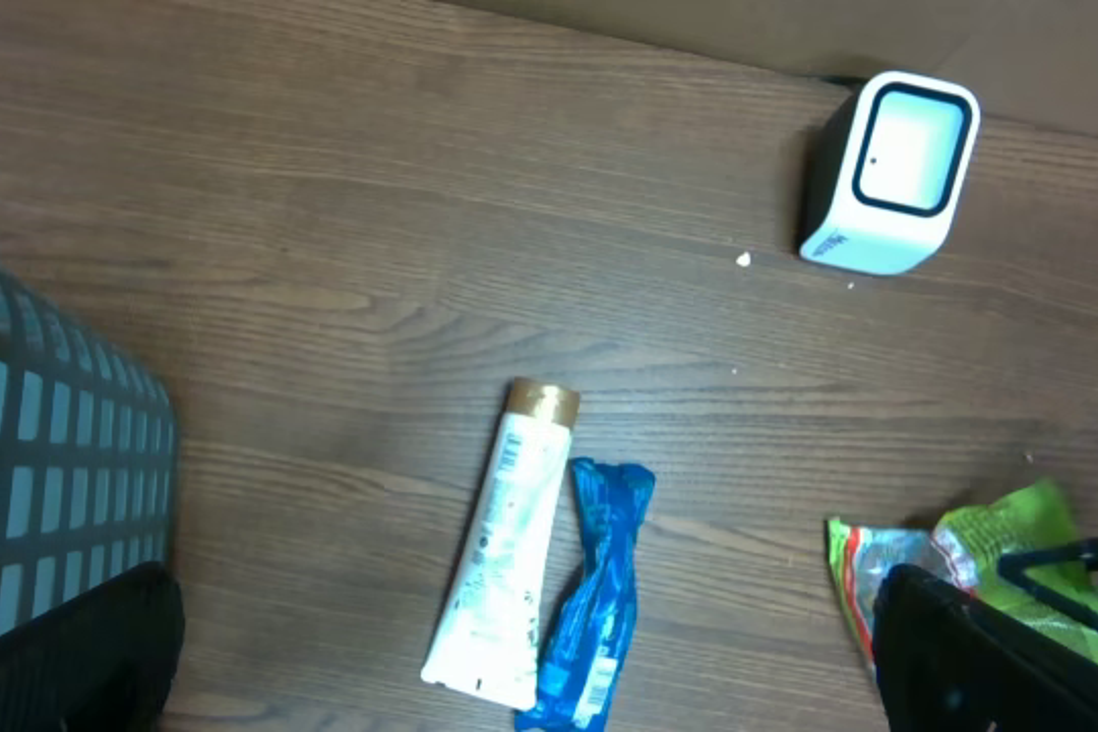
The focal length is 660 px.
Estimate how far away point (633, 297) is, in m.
0.505
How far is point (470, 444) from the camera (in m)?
0.476
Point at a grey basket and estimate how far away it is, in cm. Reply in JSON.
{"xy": [19, 438], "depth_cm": 24.1}
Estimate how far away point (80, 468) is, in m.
0.291
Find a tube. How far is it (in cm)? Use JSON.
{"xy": [480, 661], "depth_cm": 43.3}
